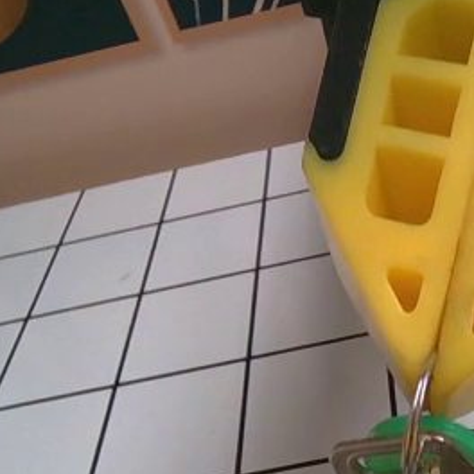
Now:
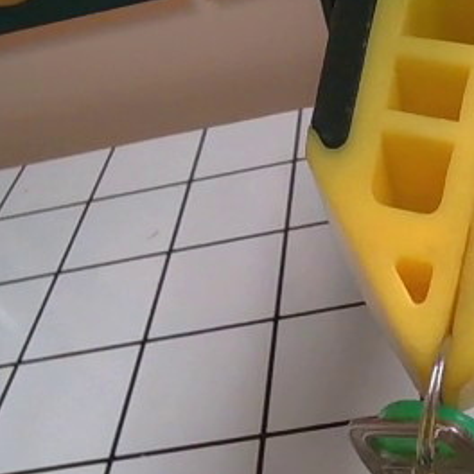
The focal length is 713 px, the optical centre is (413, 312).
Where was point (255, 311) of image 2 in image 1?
[227, 351]
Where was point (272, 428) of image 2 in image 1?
[245, 469]
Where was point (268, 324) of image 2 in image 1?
[240, 364]
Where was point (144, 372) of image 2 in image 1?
[116, 417]
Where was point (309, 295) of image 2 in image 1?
[281, 333]
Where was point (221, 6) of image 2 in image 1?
[188, 49]
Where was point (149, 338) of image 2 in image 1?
[121, 382]
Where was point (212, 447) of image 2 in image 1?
out of view
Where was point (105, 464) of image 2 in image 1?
out of view
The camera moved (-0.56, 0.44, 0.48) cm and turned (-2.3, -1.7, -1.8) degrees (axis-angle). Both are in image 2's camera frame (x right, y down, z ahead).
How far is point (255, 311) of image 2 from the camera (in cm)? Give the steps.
In image 1: (227, 351)
Lens distortion: small
Corrected for the turn = (227, 351) rotated by (2.3, 1.7, 1.8) degrees = (249, 317)
Parallax in x = 249 - 255 = -6 px, too small to triangulate
Estimated depth ≈ 51.2 cm
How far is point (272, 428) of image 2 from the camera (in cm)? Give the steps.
In image 1: (245, 469)
Lens distortion: small
Corrected for the turn = (245, 469) rotated by (2.3, 1.7, 1.8) degrees = (264, 433)
Parallax in x = 264 - 272 = -8 px, too small to triangulate
Estimated depth ≈ 43.6 cm
